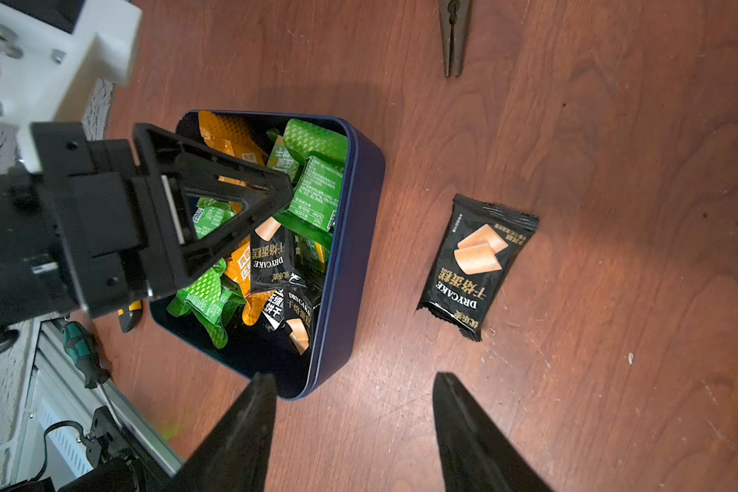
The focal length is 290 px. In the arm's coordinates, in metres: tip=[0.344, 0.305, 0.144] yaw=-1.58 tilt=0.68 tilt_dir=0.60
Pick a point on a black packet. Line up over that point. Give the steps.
Black packet: pixel (458, 294)
Spot straight below the gripper: (436, 315)
Offset right in the picture ≈ 0.017 m
Offset up in the picture ≈ 0.017 m
Picture right, in the arm's axes = (cos(yaw), sin(yaw)) = (cos(-1.58), sin(-1.58)) = (-0.009, -1.000)
Picture up, in the arm's axes = (-sin(yaw), cos(yaw)) = (1.000, -0.009)
Move = offset right × picture right + offset up × picture up = 0.017 × (-0.009, -1.000) + 0.017 × (1.000, -0.009) = (0.017, -0.017) m
New position = tip + move = (0.344, 0.305) + (0.017, -0.017) = (0.361, 0.288) m
Length of the move = √(0.017² + (-0.017)²) = 0.024 m
Already lined up (within 0.02 m)? 0.024 ≥ 0.02, so no
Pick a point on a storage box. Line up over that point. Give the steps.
Storage box: pixel (286, 369)
Spot straight below the gripper: (436, 315)
Offset right in the picture ≈ -0.115 m
Offset up in the picture ≈ -0.045 m
Picture right, in the arm's axes = (cos(yaw), sin(yaw)) = (cos(-1.58), sin(-1.58)) = (-0.009, -1.000)
Picture up, in the arm's axes = (-sin(yaw), cos(yaw)) = (1.000, -0.009)
Move = offset right × picture right + offset up × picture up = -0.115 × (-0.009, -1.000) + (-0.045) × (1.000, -0.009) = (-0.044, 0.115) m
New position = tip + move = (0.344, 0.305) + (-0.044, 0.115) = (0.300, 0.420) m
Length of the move = √((-0.044)² + 0.115²) = 0.123 m
Already lined up (within 0.02 m)? 0.123 ≥ 0.02, so no
